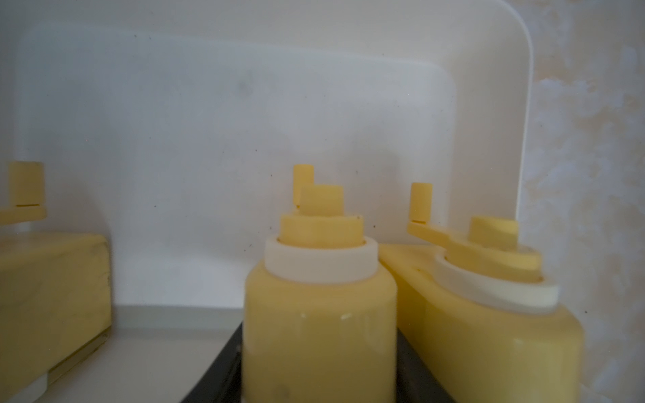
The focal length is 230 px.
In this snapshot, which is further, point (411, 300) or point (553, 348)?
point (411, 300)

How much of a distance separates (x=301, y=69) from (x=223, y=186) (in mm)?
78

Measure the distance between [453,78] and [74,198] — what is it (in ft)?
0.75

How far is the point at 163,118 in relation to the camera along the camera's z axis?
0.413ft

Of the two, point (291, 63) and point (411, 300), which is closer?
point (411, 300)

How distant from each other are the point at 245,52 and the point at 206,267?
11.8 cm

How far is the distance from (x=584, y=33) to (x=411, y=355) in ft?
0.71

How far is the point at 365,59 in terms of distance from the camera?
0.441ft

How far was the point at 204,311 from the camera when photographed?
136mm

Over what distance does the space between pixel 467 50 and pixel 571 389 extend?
0.14 meters

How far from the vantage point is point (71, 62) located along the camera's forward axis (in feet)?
0.39

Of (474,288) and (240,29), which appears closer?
(474,288)

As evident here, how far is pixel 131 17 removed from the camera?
11.4 centimetres

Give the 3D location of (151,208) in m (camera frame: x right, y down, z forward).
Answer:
(-0.098, 0.004, 0.128)

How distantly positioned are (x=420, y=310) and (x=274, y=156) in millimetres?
101

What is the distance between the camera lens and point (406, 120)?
0.455ft

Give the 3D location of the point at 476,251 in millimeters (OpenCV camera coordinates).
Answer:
(49, 15, 73)

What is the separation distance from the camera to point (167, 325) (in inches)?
5.30

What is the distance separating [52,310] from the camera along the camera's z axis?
9.9 cm

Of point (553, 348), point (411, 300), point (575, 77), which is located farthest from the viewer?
point (575, 77)

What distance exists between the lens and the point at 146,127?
0.12 m

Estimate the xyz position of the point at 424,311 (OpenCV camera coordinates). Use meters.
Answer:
(0.034, 0.034, 0.077)

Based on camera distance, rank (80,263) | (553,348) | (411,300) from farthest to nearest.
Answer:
(80,263) > (411,300) > (553,348)
